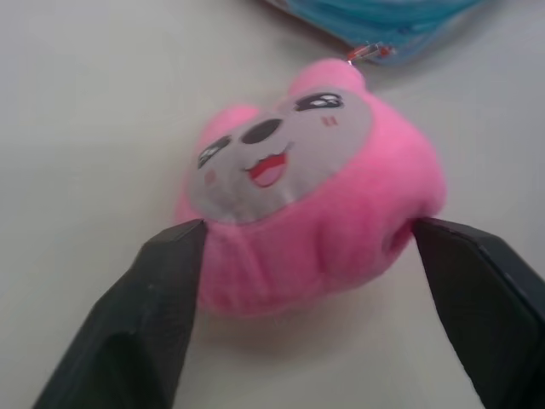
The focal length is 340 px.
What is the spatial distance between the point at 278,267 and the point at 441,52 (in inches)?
7.59

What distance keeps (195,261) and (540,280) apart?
7.4 cm

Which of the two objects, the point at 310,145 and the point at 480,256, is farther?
the point at 310,145

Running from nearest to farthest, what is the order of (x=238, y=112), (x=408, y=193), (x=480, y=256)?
(x=480, y=256), (x=408, y=193), (x=238, y=112)

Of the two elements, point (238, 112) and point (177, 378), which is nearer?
point (177, 378)

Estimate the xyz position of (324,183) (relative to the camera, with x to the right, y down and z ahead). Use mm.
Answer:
(14, -6, 88)

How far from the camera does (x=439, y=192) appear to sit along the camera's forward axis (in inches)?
3.84

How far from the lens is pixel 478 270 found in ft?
0.224

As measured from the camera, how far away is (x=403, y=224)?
0.310 ft

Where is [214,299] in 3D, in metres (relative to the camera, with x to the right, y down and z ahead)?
(-0.017, 0.028, 0.102)

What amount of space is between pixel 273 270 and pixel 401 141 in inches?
2.01

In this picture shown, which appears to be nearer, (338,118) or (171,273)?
(171,273)

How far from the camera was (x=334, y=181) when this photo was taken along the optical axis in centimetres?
8.7

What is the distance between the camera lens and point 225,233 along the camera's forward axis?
9.7 centimetres

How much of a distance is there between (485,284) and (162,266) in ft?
0.214

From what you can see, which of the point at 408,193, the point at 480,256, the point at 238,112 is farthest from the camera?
the point at 238,112

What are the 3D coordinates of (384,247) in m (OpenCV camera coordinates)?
(0.031, 0.011, 0.092)

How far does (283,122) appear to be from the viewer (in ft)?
0.352

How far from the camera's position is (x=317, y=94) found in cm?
11.5

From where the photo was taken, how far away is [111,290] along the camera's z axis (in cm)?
6.4

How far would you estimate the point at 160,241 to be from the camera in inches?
3.10

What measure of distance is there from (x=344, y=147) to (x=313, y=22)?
138 millimetres

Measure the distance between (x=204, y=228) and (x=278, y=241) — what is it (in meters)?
0.023
